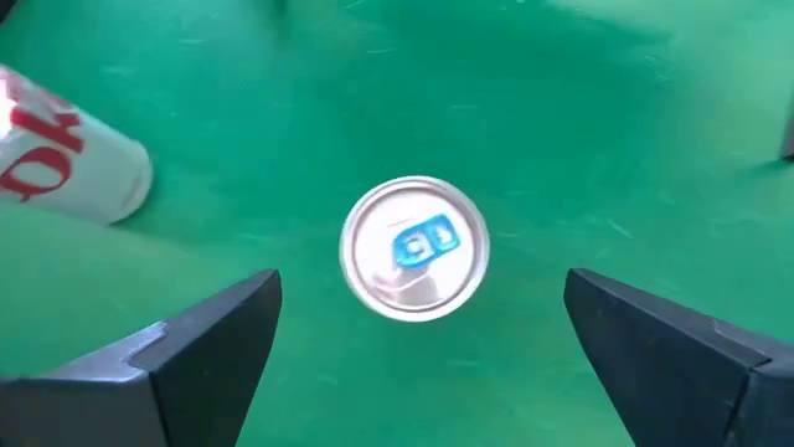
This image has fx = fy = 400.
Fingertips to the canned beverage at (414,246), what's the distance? 39mm
